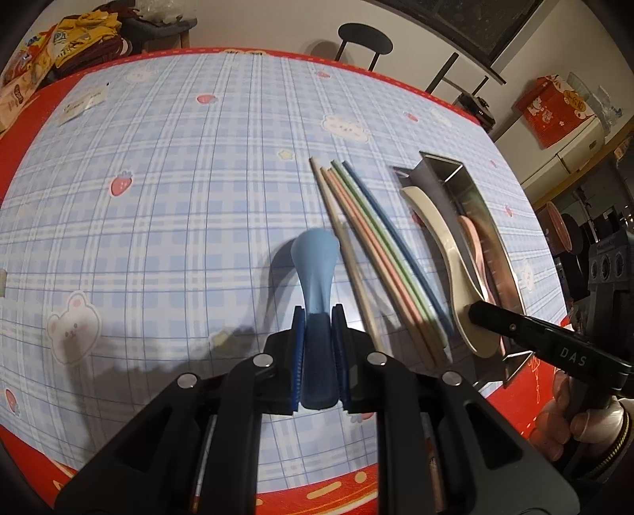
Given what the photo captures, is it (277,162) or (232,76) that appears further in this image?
(232,76)

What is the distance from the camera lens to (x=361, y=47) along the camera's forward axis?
0.889 m

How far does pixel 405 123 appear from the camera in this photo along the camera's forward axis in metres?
0.362

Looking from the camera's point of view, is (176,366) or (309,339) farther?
(176,366)

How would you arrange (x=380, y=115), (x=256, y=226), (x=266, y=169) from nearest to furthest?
(x=256, y=226) < (x=266, y=169) < (x=380, y=115)

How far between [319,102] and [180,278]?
0.301m

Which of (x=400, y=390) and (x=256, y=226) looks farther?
(x=256, y=226)

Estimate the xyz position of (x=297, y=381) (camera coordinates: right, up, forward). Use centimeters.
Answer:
(-0.6, -4.2, 7.3)

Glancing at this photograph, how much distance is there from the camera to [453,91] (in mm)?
1166

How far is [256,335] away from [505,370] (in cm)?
23.7

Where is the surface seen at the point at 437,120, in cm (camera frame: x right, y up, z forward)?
(26.5, 29.3, 43.0)

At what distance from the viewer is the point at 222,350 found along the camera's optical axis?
0.498 ft

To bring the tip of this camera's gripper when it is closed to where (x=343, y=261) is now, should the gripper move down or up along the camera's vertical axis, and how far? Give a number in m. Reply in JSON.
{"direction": "up", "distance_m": 0.028}

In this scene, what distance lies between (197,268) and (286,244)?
75 mm

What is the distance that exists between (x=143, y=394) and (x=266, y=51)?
0.556 meters

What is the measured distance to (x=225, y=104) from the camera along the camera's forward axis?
25.1 centimetres

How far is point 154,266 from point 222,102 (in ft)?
0.734

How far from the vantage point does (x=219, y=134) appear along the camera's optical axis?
228mm

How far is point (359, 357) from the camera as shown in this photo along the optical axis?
8.1 cm

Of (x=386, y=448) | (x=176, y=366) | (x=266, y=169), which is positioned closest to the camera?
(x=386, y=448)

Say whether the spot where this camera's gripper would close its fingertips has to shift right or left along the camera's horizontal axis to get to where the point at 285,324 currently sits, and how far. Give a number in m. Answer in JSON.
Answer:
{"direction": "left", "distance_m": 0.023}

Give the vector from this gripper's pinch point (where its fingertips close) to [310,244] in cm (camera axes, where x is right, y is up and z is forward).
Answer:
(-0.4, 4.1, 3.2)

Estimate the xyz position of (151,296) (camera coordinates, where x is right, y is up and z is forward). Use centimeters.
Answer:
(-12.2, -3.2, 14.9)

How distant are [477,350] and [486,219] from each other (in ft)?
0.660

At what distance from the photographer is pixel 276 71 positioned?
32.0cm

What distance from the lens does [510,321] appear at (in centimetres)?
13.0

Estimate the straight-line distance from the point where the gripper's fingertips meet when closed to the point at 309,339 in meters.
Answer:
0.025
